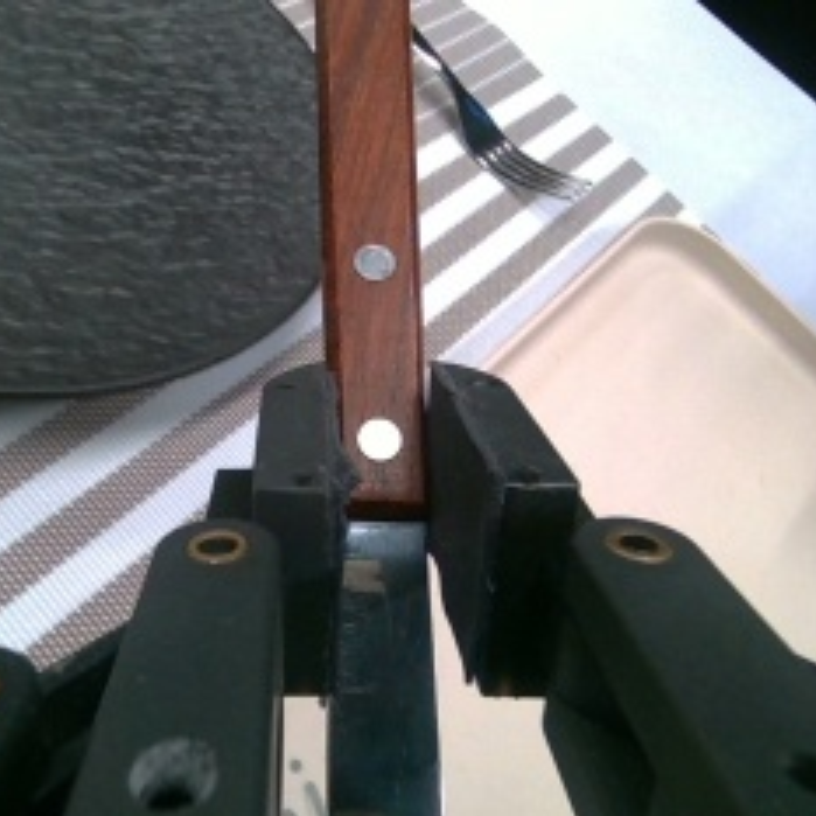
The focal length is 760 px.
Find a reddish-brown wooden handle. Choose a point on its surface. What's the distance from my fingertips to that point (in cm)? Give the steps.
Where the fingertips would meet: pixel (368, 433), depth ≈ 11.2 cm
Reddish-brown wooden handle: pixel (365, 78), depth ≈ 11.1 cm
Ahead = object depth − fingertip depth = 11.1 − 11.2 = -0.1 cm
Right of the fingertips ≈ 0.0 cm
Down from the fingertips ≈ -5.2 cm
Straight-line distance = √(ahead² + right² + down²) = √((-0.1)² + 0.0² + (-5.2)²) = 5.2 cm
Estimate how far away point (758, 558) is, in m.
0.259
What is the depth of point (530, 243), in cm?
30.0
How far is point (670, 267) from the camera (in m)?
0.316
